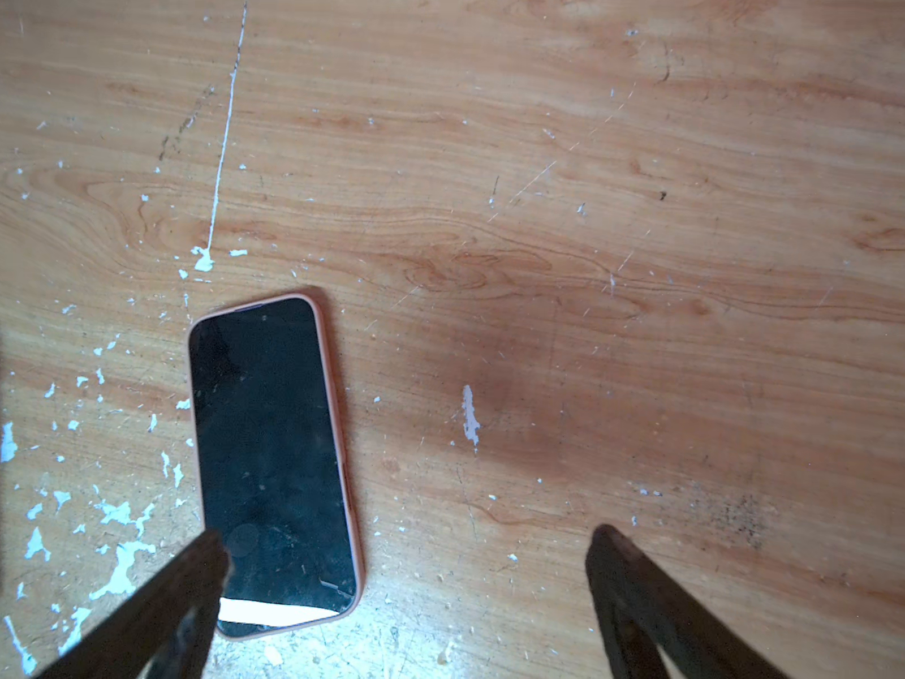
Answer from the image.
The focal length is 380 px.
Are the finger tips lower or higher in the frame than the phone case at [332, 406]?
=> lower
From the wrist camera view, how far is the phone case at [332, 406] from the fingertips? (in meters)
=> 0.110 m
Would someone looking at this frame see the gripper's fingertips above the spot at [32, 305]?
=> no
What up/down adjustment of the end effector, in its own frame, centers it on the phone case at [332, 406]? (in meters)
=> down: 0.034 m
